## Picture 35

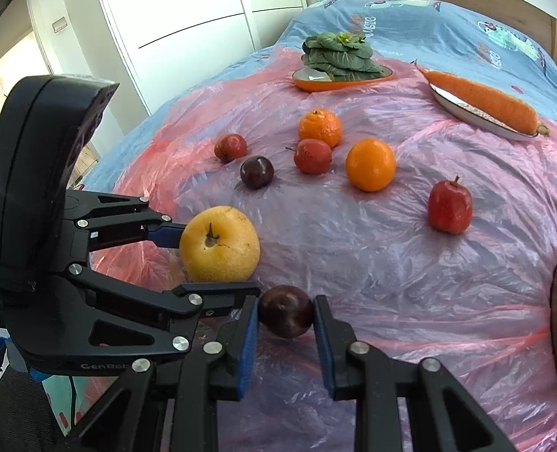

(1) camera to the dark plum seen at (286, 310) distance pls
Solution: 0.108 m
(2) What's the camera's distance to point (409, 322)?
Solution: 0.105 m
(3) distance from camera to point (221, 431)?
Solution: 0.089 m
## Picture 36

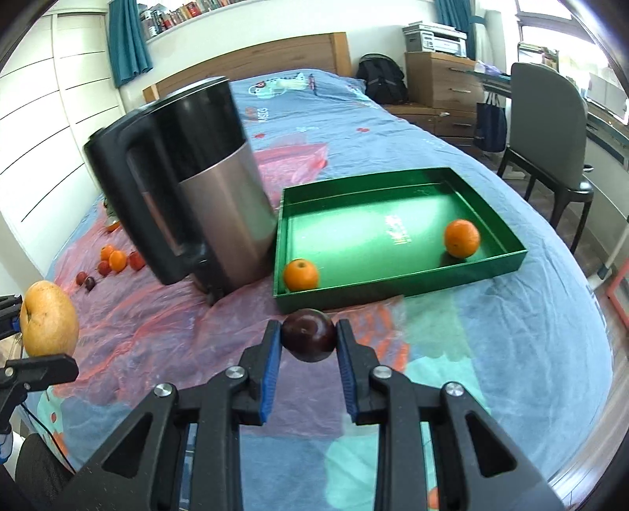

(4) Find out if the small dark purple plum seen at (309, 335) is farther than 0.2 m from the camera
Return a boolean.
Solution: false
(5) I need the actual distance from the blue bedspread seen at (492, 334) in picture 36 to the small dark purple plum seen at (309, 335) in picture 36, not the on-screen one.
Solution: 0.193 m
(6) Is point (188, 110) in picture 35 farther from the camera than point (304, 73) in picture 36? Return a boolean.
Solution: false
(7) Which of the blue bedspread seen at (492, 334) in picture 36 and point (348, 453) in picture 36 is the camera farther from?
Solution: the blue bedspread seen at (492, 334) in picture 36
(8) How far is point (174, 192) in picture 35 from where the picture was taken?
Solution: 0.215 m
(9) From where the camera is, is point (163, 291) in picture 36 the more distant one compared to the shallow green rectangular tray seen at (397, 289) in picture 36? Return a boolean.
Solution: true
